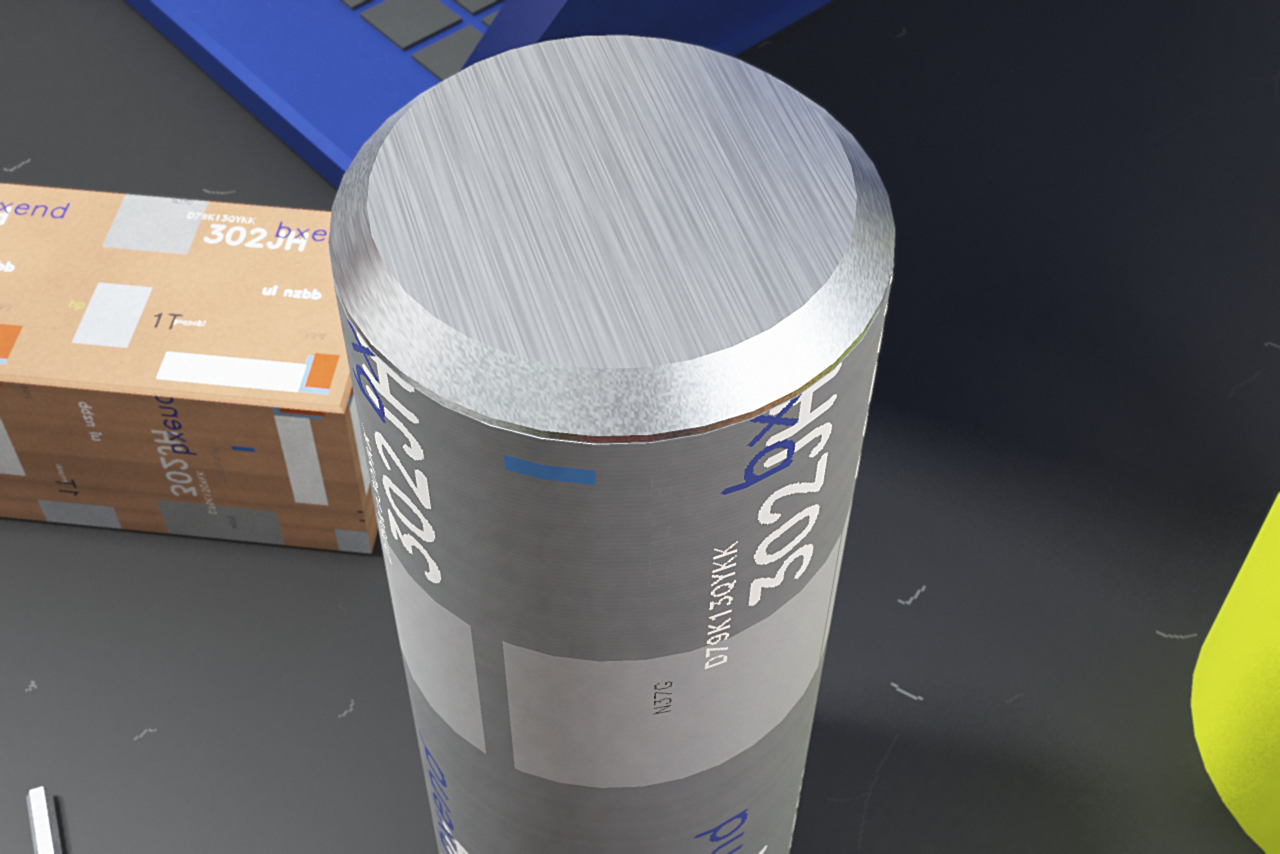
3D dist the point at (901, 267) to the can at pixel (612, 433): 8.2 in.
closer to viewer the point at (760, 587) vs the can at pixel (612, 433): The can at pixel (612, 433).
more remote of the point at (825, 437) and the point at (901, 267): The point at (901, 267).
depth reading for the point at (604, 154): 6.2 in.
Euclidean distance the point at (760, 587) to the point at (604, 154): 1.8 in.
the point at (459, 155) depth (from camera): 6.2 in.
straight-line distance the point at (527, 259) to the point at (831, 290): 1.1 in.
